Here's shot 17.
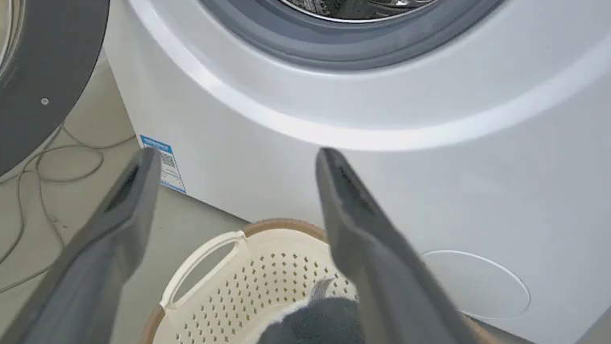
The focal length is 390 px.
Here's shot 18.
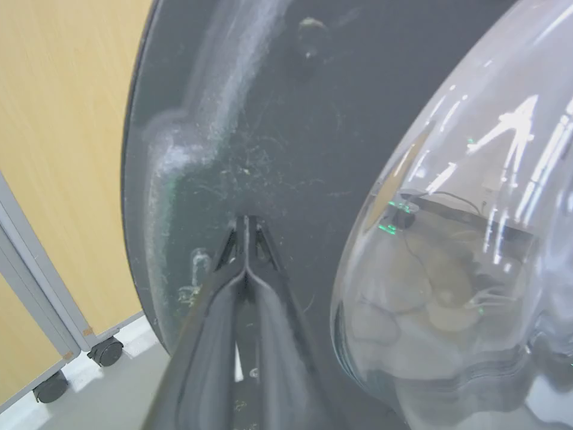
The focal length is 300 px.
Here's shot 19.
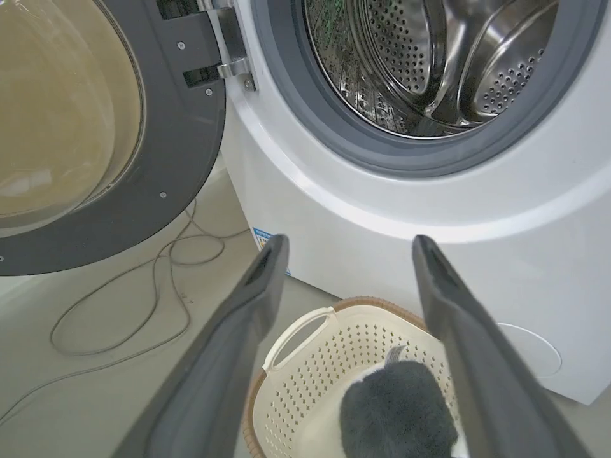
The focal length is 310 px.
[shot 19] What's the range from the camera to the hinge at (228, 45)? Approx. 0.394 m.
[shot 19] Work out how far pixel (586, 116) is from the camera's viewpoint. Approx. 0.216 m.
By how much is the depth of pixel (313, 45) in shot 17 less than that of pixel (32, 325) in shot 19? 0.376 m.
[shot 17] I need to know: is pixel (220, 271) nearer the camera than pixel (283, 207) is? Yes.
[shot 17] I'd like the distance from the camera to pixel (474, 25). Approx. 0.310 m.
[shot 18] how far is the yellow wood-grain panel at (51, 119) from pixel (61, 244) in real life Approx. 0.241 m.
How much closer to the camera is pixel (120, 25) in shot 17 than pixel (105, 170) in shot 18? 0.112 m.
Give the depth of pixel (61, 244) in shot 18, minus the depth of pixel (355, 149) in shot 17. 0.120 m.
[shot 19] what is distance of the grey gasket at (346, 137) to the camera Approx. 0.392 m.
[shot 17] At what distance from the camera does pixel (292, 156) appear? Approx. 0.460 m.
